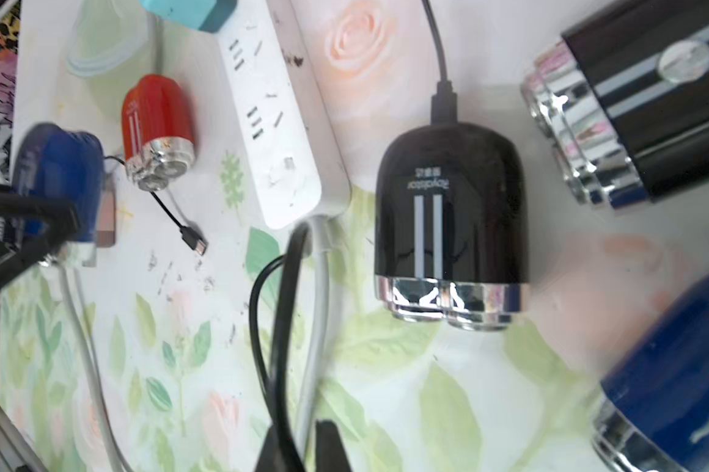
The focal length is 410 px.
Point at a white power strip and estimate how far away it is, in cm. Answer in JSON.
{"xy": [293, 154], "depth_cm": 20.1}
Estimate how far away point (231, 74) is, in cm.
23.3
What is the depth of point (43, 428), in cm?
45.6
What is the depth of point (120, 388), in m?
0.350
